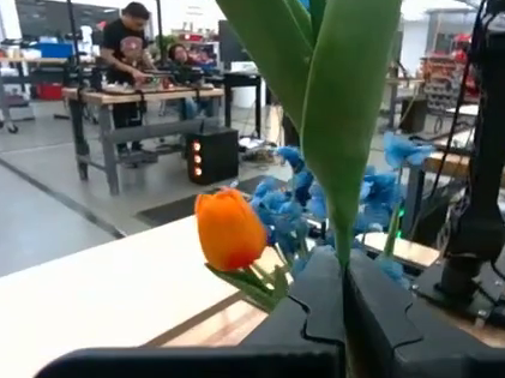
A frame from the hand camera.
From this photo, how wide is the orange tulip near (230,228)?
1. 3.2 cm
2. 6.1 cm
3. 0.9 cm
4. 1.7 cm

1.

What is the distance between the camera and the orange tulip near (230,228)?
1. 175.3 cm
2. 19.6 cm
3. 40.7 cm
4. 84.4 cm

2.

